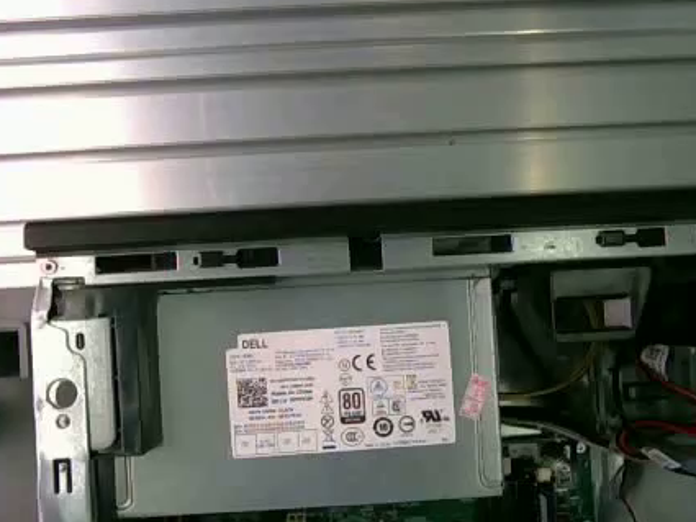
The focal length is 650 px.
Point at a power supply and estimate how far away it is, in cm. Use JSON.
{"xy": [321, 401], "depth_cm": 22.3}
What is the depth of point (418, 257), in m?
0.216
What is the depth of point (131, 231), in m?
0.211
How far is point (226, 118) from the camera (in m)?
0.384
